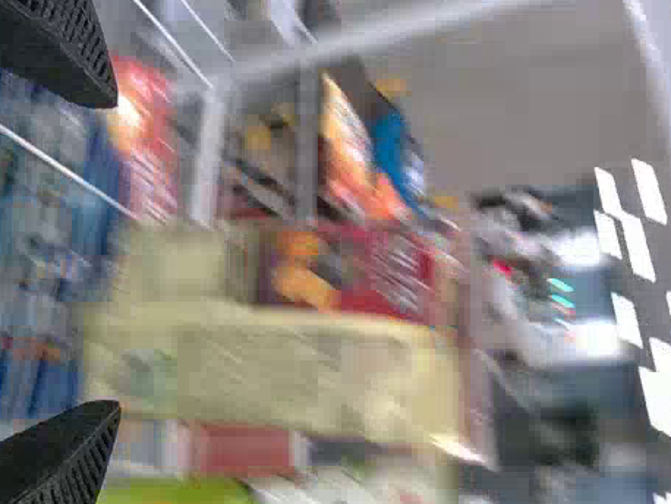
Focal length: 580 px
**Question:** Compare point (262, 54) with point (471, 317): which one is closer to the camera?
(1) point (471, 317)
(2) point (262, 54)
**Answer:** 1

**Question:** What's farther from the viewpoint: point (21, 236) or point (304, 394)?
(1) point (21, 236)
(2) point (304, 394)
**Answer:** 1

**Question:** Let me know the depth of point (315, 481).
(1) 0.315 m
(2) 0.212 m
**Answer:** 1

**Question:** Estimate depth: point (312, 289).
(1) 0.163 m
(2) 0.335 m
**Answer:** 2

**Question:** Is point (44, 488) in excess of 0.2 m from the lens?
(1) No
(2) Yes
**Answer:** 1

**Question:** What distance separates point (471, 317) from point (312, 289)?
(1) 0.022 m
(2) 0.102 m
(3) 0.219 m
(4) 0.048 m
**Answer:** 2

